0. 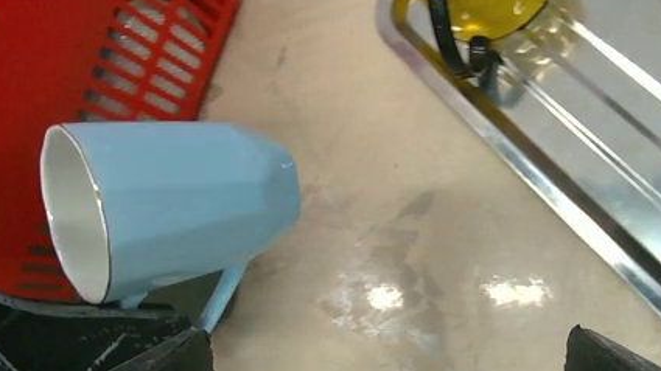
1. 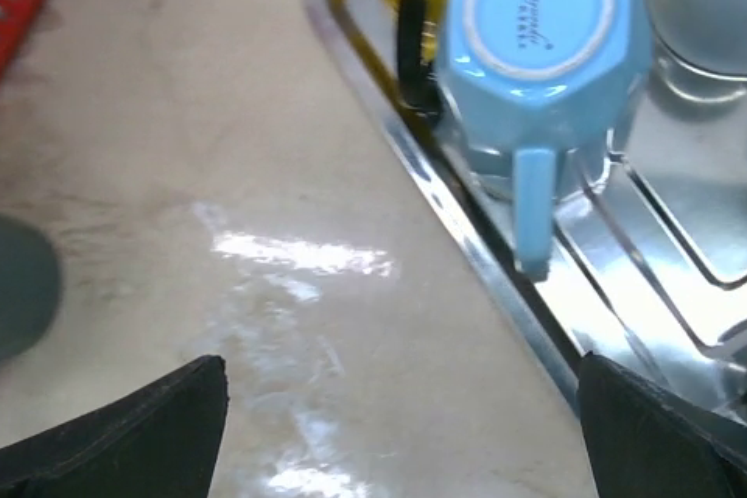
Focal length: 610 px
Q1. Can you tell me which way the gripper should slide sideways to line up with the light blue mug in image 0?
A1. Left.

